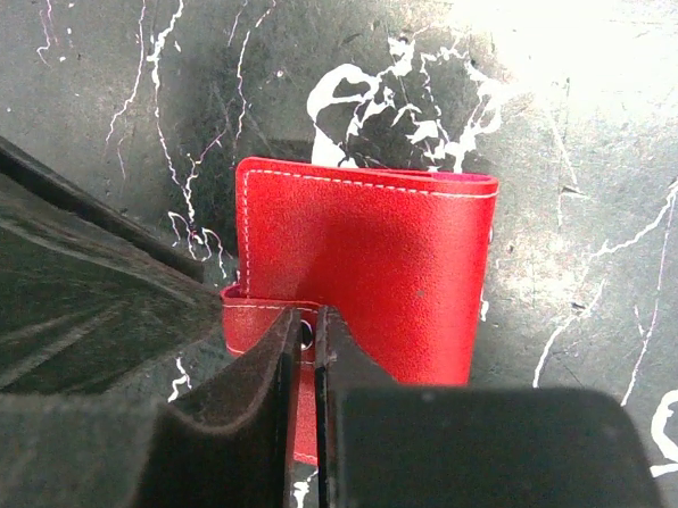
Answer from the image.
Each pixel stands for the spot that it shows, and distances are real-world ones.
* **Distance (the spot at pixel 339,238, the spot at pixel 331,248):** 0.004 meters
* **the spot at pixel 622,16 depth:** 0.126 meters
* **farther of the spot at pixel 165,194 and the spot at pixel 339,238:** the spot at pixel 165,194
